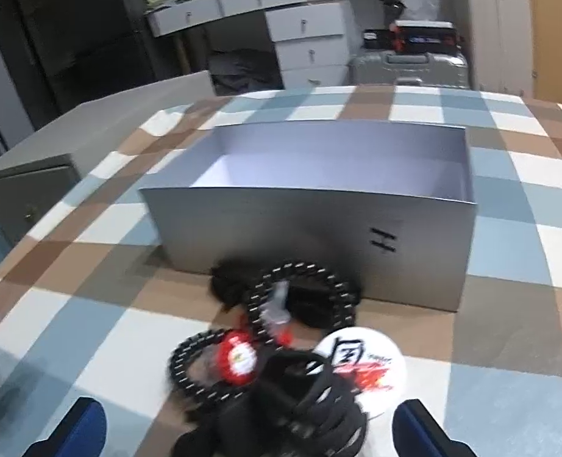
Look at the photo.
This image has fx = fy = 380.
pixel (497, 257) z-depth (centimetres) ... 20
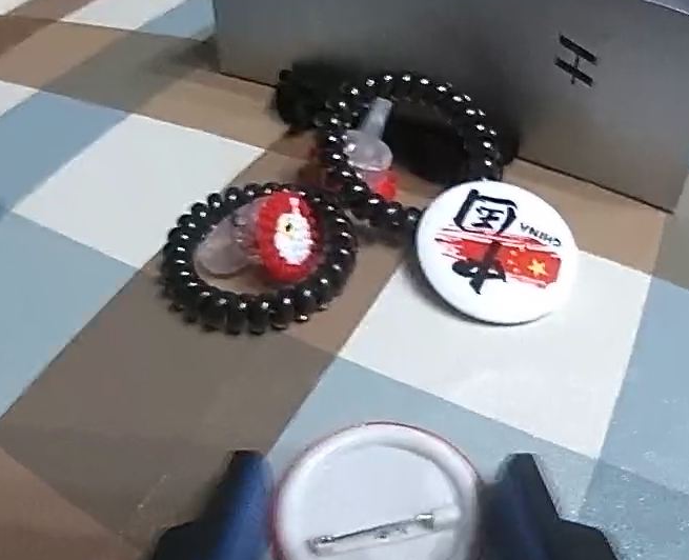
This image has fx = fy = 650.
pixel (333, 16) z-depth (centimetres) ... 21
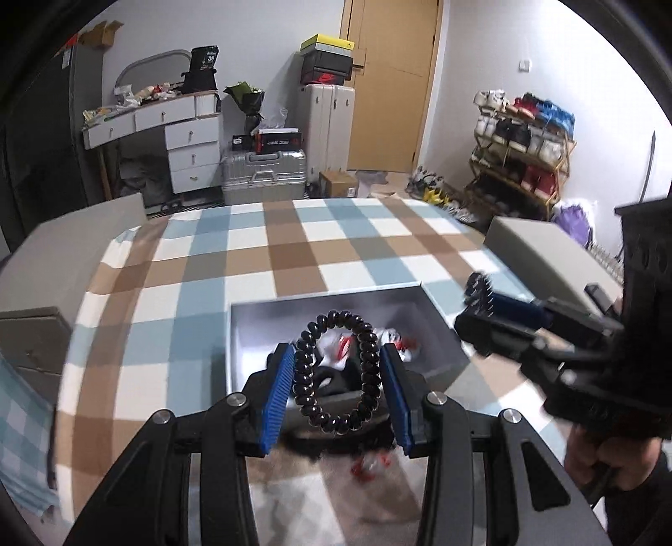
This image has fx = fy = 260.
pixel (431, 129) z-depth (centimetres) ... 198
